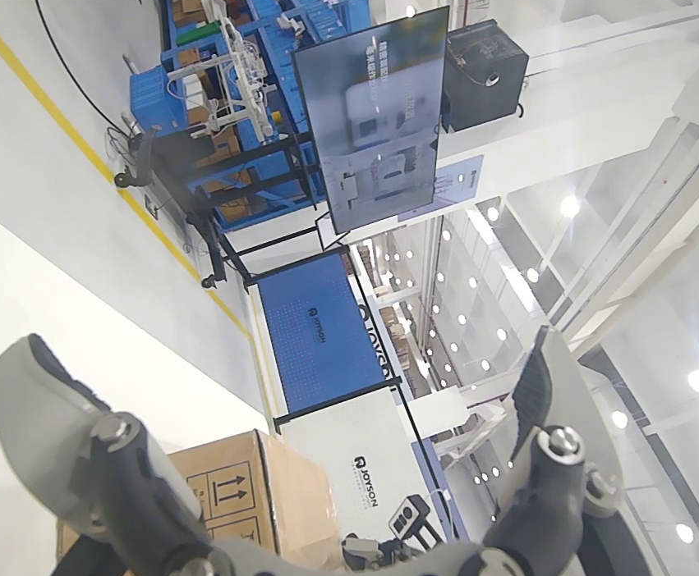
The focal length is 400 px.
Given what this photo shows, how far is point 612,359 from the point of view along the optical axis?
5561 millimetres

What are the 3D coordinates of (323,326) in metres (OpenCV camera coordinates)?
(-0.250, 0.373, 3.748)

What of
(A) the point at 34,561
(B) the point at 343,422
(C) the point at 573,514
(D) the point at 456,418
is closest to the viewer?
(C) the point at 573,514

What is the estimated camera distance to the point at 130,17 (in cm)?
322.8

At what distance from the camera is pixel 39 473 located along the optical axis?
69 mm

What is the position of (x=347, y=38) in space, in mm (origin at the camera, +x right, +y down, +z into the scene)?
(-7, -1165, 1883)

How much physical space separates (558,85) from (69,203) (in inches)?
149.13

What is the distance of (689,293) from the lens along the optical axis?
14.640 feet

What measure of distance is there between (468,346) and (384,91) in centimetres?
487.7

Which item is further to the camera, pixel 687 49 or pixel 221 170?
pixel 687 49

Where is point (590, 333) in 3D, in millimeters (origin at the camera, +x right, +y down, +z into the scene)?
(3523, 658, 5621)

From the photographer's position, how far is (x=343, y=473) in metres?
2.990

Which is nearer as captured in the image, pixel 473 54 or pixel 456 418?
pixel 473 54

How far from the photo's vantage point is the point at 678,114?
368.8 centimetres

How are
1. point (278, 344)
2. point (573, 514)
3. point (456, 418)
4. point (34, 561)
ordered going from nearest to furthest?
point (573, 514) → point (34, 561) → point (278, 344) → point (456, 418)

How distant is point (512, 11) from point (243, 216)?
3.705 m

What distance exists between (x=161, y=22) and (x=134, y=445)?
17.883ft

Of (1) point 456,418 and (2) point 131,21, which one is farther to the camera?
(1) point 456,418

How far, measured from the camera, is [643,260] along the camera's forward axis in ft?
14.434

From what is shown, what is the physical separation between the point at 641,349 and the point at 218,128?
570.3 cm

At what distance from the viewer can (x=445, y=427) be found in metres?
5.522

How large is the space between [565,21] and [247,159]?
147.71 inches

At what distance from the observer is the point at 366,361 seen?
3495mm
